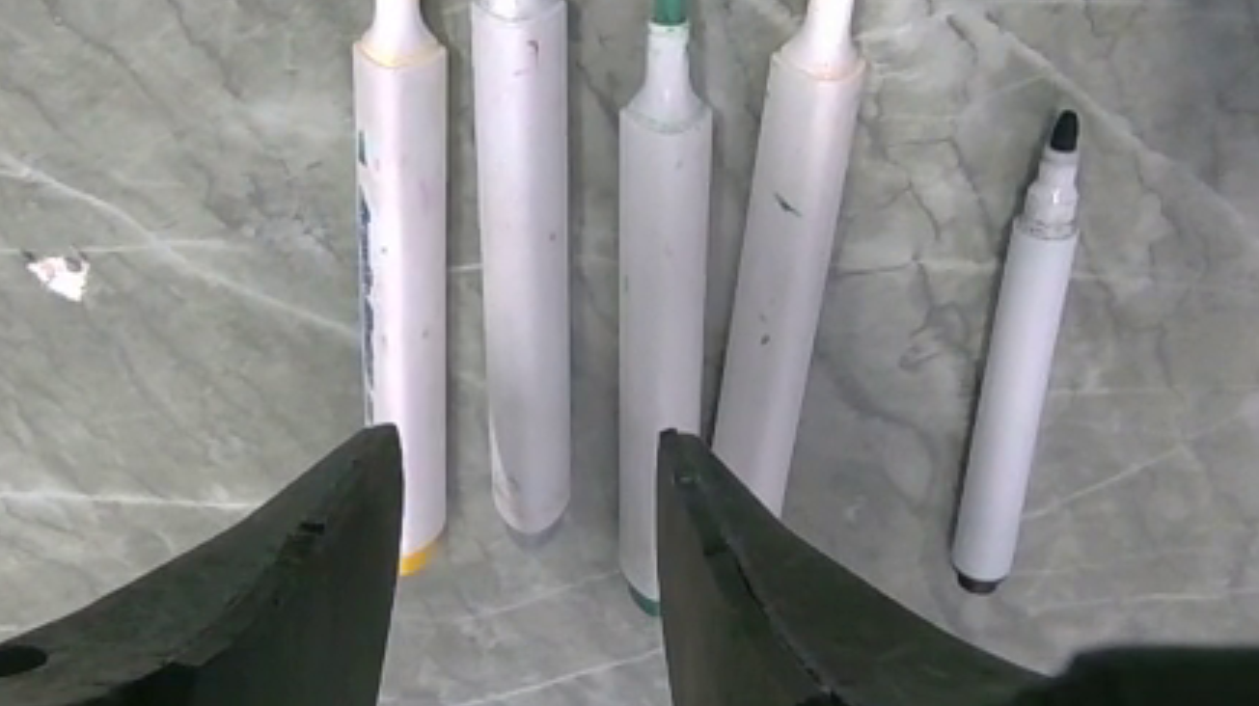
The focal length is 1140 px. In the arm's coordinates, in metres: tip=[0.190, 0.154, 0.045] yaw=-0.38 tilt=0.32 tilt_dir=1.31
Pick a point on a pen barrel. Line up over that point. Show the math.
Pen barrel: pixel (1014, 386)
Going straight down, the gripper lands at: (537, 332)
Error right in the image ≈ 0.074 m
Error up in the image ≈ -0.007 m
Image right, in the arm's axes = (cos(yaw), sin(yaw)) = (cos(-0.38), sin(-0.38)) = (0.929, -0.371)
Image up, in the arm's axes = (-sin(yaw), cos(yaw)) = (0.371, 0.929)
Move = error right * image right + error up * image up = 0.074 * (0.929, -0.371) + (-0.007) * (0.371, 0.929) = (0.066, -0.034) m
Goal = tip + move = (0.190, 0.154) + (0.066, -0.034) = (0.256, 0.120) m
Length of the move = sqrt(0.066^2 + (-0.034)^2) = 0.074 m
Lined up to begin with (within 0.02 m)? 0.074 >= 0.02, so no
